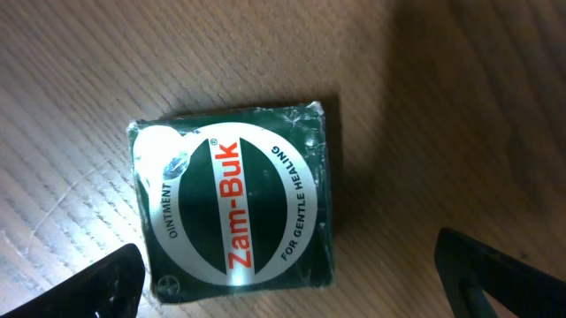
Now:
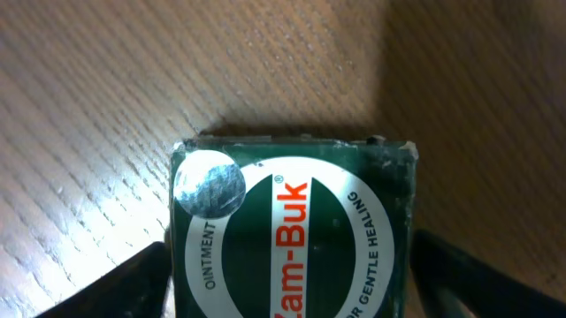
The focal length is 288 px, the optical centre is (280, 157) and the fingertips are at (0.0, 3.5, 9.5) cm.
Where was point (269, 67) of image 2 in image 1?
[198, 53]
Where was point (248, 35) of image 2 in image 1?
[180, 27]
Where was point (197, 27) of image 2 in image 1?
[138, 21]
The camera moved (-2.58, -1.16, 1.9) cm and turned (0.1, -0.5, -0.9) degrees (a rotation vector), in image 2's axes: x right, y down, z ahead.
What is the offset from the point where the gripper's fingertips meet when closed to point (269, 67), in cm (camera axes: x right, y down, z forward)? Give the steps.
Match in image 1: (198, 53)
Lens distortion: small
With the camera's turn undone = (198, 53) rotated by (-0.1, 0.5, 0.9) degrees = (202, 53)
Parallax in x = 202 − 269 = -67 px
Pixels from centre = 202 − 280 = -78 px
Depth = (focal length × move right − pixels from centre × move ahead) / parallax = (288 × (-2.58) − (-78) × 1.9) / (-67) = (-743.04 − (-148.2)) / (-67) = -594.84 / (-67) = 8.9 cm
Right of the camera = (x − centre x) × depth / focal length = (269 − 280) × 8.9 / 288 = -0.3 cm
Down from the camera = (y − centre y) × depth / focal length = (67 − 157) × 8.9 / 288 = -2.8 cm
From the fingertips = (right, down, depth) − fingertips = (-0.3, -2.8, 8.9) − (0.0, 3.5, 9.5) = (-0.3, -6.3, -0.6) cm
If I closed now, would that point be between the fingertips? no
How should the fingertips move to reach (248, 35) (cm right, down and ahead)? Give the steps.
Match in image 1: (180, 27)
Lens distortion: small
With the camera's turn undone = (180, 27) rotated by (-0.1, 0.5, 0.9) degrees = (185, 26)
Parallax in x = 185 − 248 = -63 px
Pixels from centre = 185 − 280 = -95 px
Depth = (focal length × move right − pixels from centre × move ahead) / parallax = (288 × (-2.58) − (-95) × 1.9) / (-63) = (-743.04 − (-180.5)) / (-63) = -562.54 / (-63) = 8.9 cm
Right of the camera = (x − centre x) × depth / focal length = (248 − 280) × 8.9 / 288 = -1.0 cm
Down from the camera = (y − centre y) × depth / focal length = (35 − 157) × 8.9 / 288 = -3.8 cm
From the fingertips = (right, down, depth) − fingertips = (-1.0, -3.8, 8.9) − (0.0, 3.5, 9.5) = (-1.0, -7.3, -0.6) cm
If I closed now, would that point be between the fingertips? no
